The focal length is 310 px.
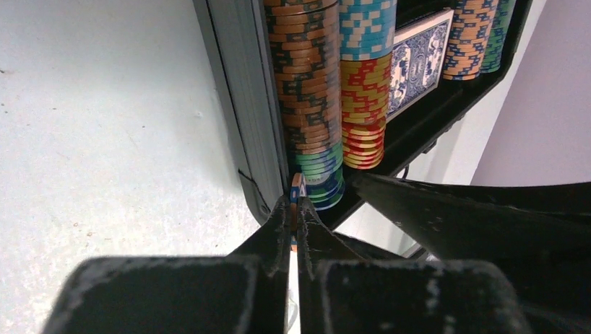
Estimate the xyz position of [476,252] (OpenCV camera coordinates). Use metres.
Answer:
(0.088, 0.041, 0.148)

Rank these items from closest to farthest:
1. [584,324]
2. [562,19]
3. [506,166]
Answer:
[584,324], [562,19], [506,166]

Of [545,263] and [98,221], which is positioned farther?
[98,221]

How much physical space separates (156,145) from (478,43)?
0.857ft

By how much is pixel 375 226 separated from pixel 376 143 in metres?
0.206

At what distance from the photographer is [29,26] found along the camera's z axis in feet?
0.330

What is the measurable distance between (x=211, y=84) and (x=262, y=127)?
43mm

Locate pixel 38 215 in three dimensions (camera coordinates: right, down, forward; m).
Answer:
(-0.102, 0.019, 0.124)

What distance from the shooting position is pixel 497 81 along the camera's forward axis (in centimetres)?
31.5

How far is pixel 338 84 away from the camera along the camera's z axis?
149 millimetres

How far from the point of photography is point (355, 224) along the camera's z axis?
33.6cm

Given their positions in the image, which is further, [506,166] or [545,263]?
[506,166]

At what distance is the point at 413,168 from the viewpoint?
1.279 ft

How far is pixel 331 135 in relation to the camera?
0.520 feet

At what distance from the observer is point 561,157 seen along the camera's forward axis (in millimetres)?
566

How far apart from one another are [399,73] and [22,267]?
9.24 inches

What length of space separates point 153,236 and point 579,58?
697 millimetres

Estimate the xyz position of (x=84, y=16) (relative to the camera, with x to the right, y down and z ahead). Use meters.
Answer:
(-0.074, -0.053, 0.109)

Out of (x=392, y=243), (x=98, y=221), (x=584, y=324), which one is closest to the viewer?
(x=584, y=324)

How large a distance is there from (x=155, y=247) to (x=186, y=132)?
66 mm

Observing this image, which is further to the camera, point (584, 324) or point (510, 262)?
point (510, 262)

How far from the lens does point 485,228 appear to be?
5.43 inches

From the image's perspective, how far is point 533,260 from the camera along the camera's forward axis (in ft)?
0.407
